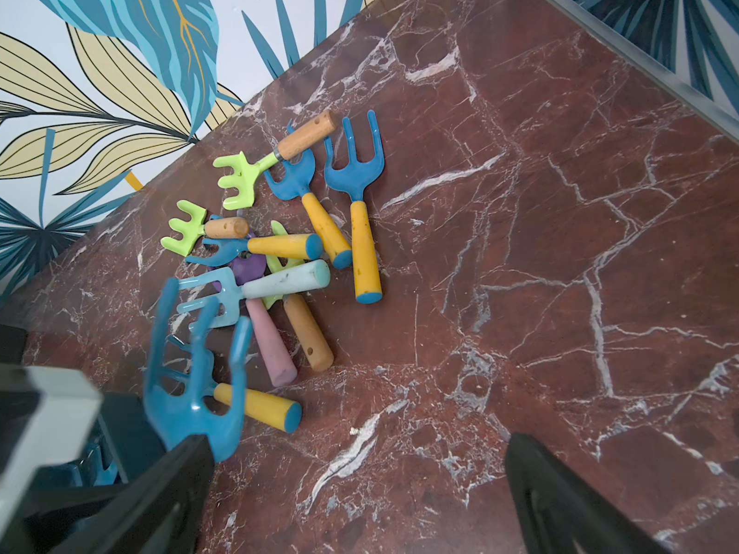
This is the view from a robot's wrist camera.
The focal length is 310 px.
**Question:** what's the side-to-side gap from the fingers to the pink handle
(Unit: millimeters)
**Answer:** Something like 77mm left.

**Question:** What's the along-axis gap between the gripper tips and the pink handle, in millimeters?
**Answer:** I'd say 171mm.

